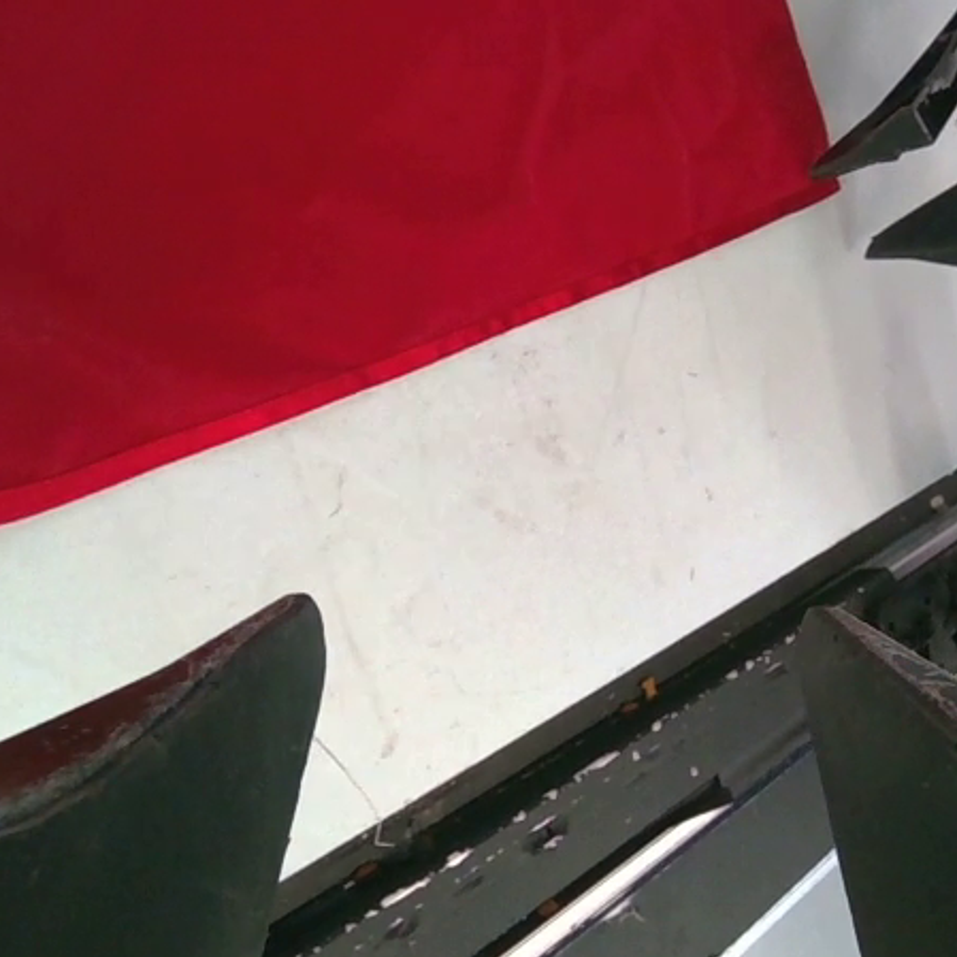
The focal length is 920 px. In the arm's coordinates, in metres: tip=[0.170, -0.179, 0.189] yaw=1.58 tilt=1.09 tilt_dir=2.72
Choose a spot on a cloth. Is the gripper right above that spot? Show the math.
Cloth: pixel (143, 218)
Spot straight below the gripper: (208, 597)
Offset right in the image ≈ -0.023 m
Offset up in the image ≈ 0.119 m
Image right, in the arm's axes = (cos(yaw), sin(yaw)) = (cos(1.58), sin(1.58)) = (-0.009, 1.000)
Image up, in the arm's axes = (-sin(yaw), cos(yaw)) = (-1.000, -0.009)
Move = offset right · image right + offset up · image up = -0.023 · (-0.009, 1.000) + 0.119 · (-1.000, -0.009) = (-0.119, -0.024) m
Target = tip + move = (0.170, -0.179) + (-0.119, -0.024) = (0.051, -0.203) m
Length of the move = √((-0.119)² + (-0.024)²) = 0.121 m
Lined up (within 0.02 m)? 0.121 ≥ 0.02, so no
